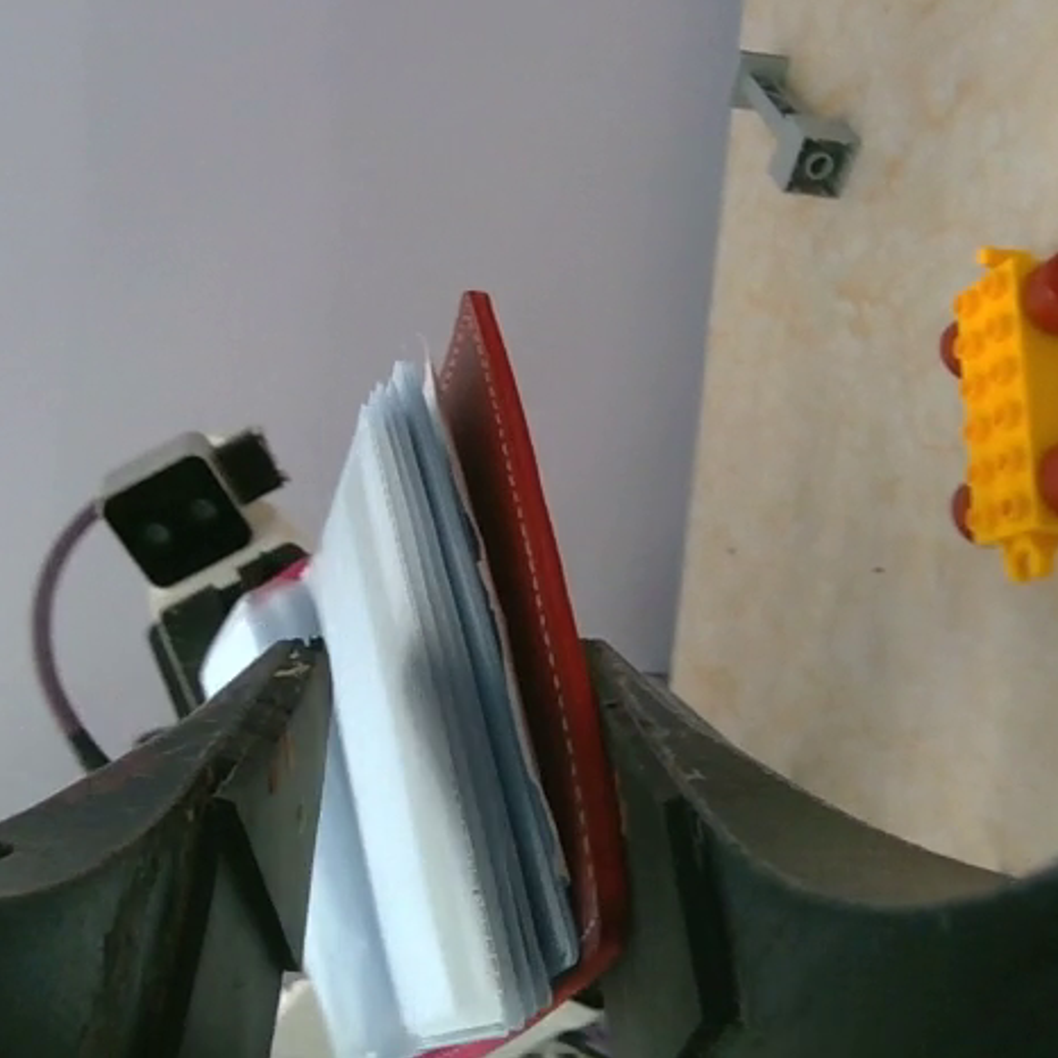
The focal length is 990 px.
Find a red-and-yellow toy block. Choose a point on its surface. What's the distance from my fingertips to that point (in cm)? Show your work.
Where the fingertips would meet: at (441, 660), depth ≈ 14.9 cm
Red-and-yellow toy block: at (1052, 477), depth ≈ 31.1 cm
Forward = object depth − fingertip depth = 31.1 − 14.9 = 16.2 cm
Right of the fingertips ≈ 19.0 cm
Down from the fingertips ≈ -3.5 cm
Straight-line distance = √(forward² + right² + down²) = √(16.2² + 19.0² + (-3.5)²) = 25.2 cm
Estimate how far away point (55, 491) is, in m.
0.713
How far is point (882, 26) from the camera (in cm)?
48.8
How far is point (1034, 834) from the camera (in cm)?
34.4
